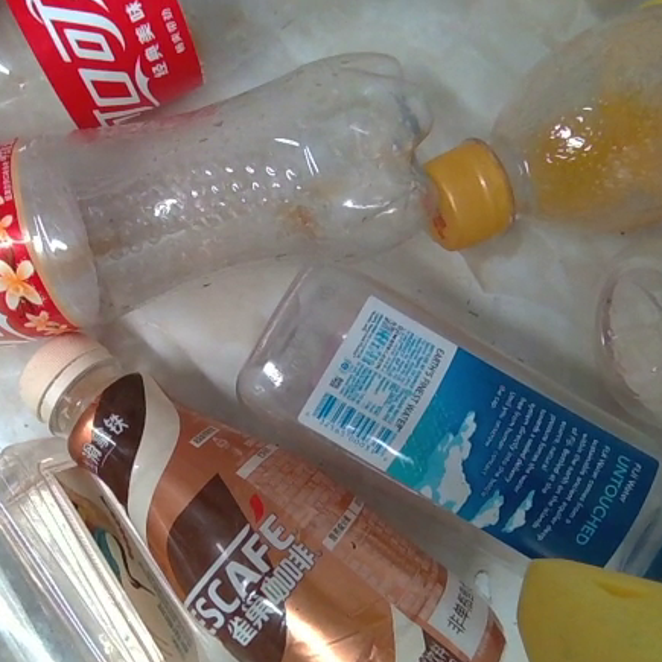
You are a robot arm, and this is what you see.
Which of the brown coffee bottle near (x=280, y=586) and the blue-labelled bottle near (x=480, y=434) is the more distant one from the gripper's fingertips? The blue-labelled bottle.
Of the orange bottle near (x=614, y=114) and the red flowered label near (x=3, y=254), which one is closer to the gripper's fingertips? The red flowered label.
